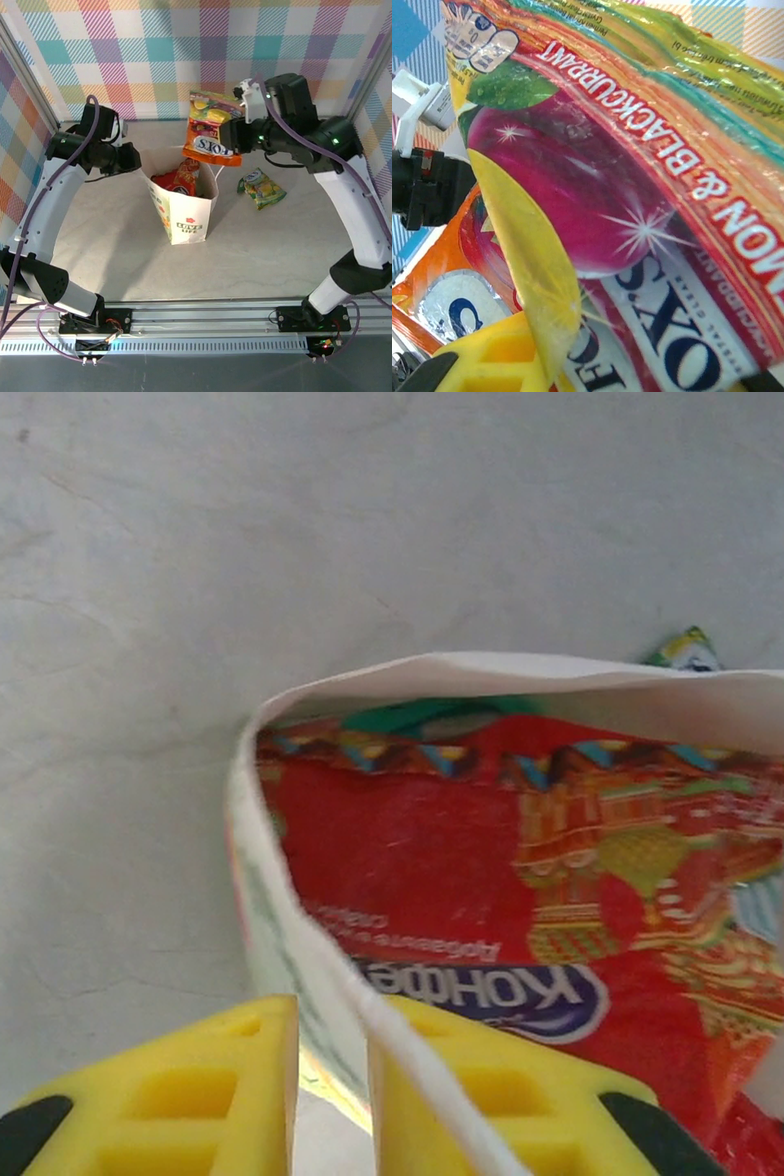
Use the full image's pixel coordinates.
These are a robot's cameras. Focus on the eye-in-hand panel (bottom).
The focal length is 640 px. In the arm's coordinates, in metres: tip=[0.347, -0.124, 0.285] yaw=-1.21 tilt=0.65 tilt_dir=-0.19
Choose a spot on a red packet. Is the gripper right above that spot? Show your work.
Red packet: pixel (469, 882)
Spot straight below the gripper: (146, 894)
Offset right in the image ≈ 0.074 m
Offset up in the image ≈ 0.015 m
Image right, in the arm's axes = (cos(yaw), sin(yaw)) = (cos(-1.21), sin(-1.21)) = (0.353, -0.936)
Image up, in the arm's axes = (-sin(yaw), cos(yaw)) = (0.936, 0.353)
Move = offset right × image right + offset up × image up = 0.074 × (0.353, -0.936) + 0.015 × (0.936, 0.353) = (0.040, -0.064) m
Target = tip + move = (0.347, -0.124) + (0.040, -0.064) = (0.387, -0.188) m
Length of the move = √(0.040² + (-0.064)²) = 0.075 m
Lined up (within 0.02 m)? 0.075 ≥ 0.02, so no
